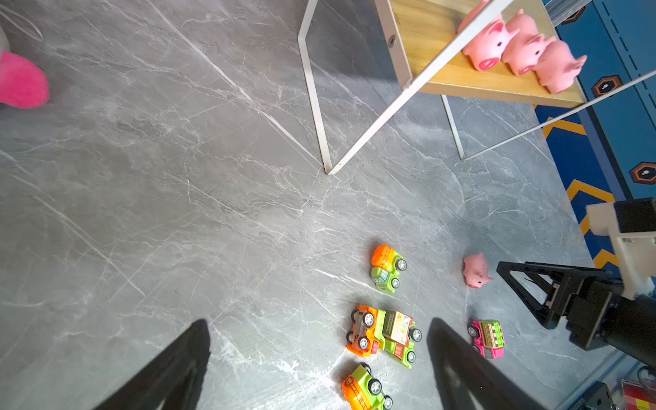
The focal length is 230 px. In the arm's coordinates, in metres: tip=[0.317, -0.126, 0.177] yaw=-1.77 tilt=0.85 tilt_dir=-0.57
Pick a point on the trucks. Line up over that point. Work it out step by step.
Trucks: at (387, 333)
Going straight down, the gripper lands at: (260, 299)
Offset right in the picture ~ 0.142 m
Offset up in the picture ~ -0.036 m
Picture right, in the arm's axes = (cos(yaw), sin(yaw)) = (cos(-1.77), sin(-1.77)) = (-0.198, -0.980)
Picture up, in the arm's axes = (-sin(yaw), cos(yaw)) = (0.980, -0.198)
Move = offset right * picture right + offset up * picture up = 0.142 * (-0.198, -0.980) + (-0.036) * (0.980, -0.198) = (-0.063, -0.132) m
Goal = tip + move = (0.317, -0.126) + (-0.063, -0.132) = (0.254, -0.258) m
Distance to move = sqrt((-0.063)**2 + (-0.132)**2) = 0.146 m
Already lined up (within 0.02 m)? 0.146 >= 0.02, so no
